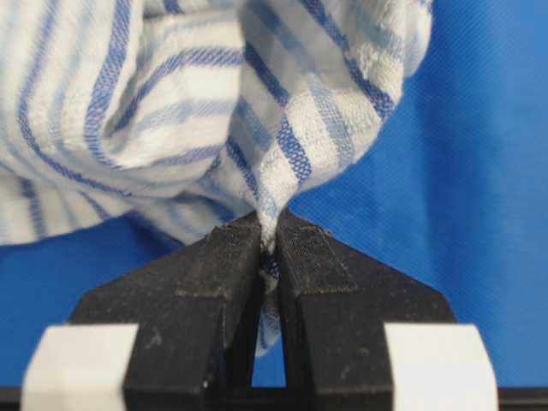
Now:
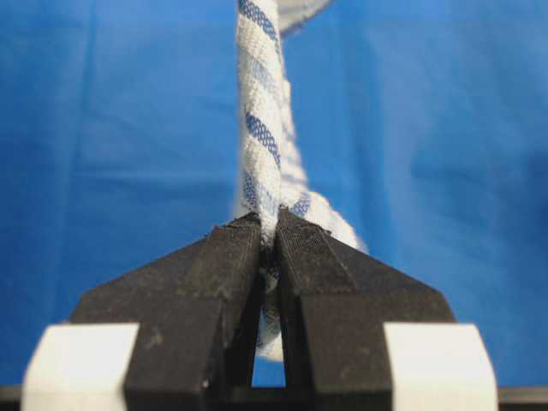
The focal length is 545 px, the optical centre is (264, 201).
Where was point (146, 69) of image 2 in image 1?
out of view
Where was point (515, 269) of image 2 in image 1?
out of view
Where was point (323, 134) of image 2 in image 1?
out of view
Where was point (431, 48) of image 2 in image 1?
out of view
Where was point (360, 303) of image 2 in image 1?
on the gripper
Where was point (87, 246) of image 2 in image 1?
out of view
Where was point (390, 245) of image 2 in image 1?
[484, 40]
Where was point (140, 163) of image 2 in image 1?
out of view
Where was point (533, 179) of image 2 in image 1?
out of view
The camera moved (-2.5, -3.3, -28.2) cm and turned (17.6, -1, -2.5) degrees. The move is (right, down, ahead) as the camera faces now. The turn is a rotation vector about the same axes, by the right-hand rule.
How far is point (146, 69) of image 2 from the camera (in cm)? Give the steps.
Same point in image 1: out of view, so can't triangulate
Depth ≈ 58.2 cm
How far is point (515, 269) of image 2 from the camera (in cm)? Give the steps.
Same point in image 1: out of view, so can't triangulate
Depth ≈ 49.0 cm
